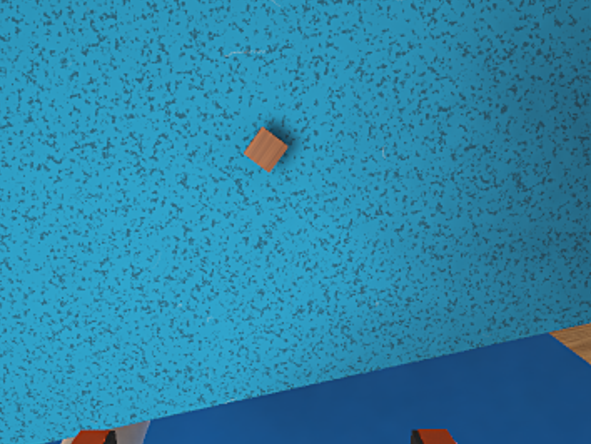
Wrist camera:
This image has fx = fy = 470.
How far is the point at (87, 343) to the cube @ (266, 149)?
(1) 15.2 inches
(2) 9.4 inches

2

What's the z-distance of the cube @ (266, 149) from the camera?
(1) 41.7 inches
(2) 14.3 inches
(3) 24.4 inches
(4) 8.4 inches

2

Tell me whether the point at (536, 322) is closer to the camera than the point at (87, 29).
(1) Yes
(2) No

2

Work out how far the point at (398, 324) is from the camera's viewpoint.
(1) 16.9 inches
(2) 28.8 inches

1

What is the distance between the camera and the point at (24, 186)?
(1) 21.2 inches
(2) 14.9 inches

2

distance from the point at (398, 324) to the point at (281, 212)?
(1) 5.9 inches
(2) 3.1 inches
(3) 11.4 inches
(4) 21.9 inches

1

